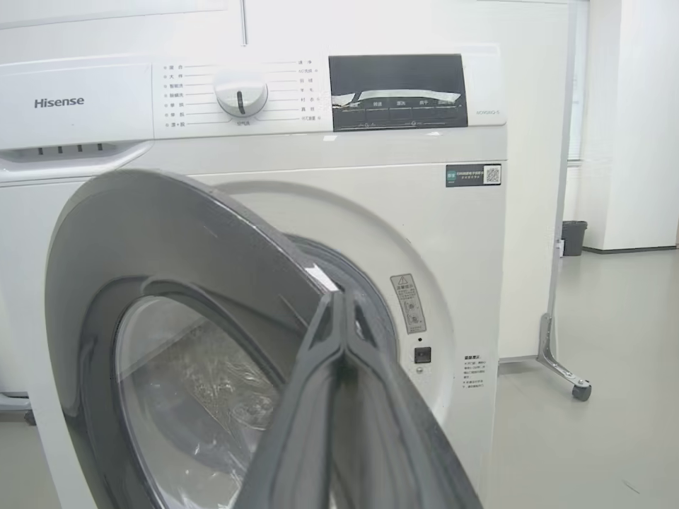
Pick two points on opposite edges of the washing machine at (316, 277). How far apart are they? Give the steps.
True size ≈ 55.1 cm
Edges: (1, 281), (500, 275)
Apparent size = √((500 − 1)² + (281 − 275)²) = 499 px
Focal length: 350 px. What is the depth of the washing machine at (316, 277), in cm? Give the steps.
Depth = focal length × true size ÷ apparent size = 350 × 55.1 ÷ 499 = 38.6 cm
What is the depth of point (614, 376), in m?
1.166
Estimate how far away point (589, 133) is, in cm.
271.4
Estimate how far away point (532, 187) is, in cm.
108.3
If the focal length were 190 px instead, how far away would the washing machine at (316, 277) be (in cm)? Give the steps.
Depth = focal length × true size ÷ apparent size = 190 × 55.1 ÷ 499 = 21.0 cm
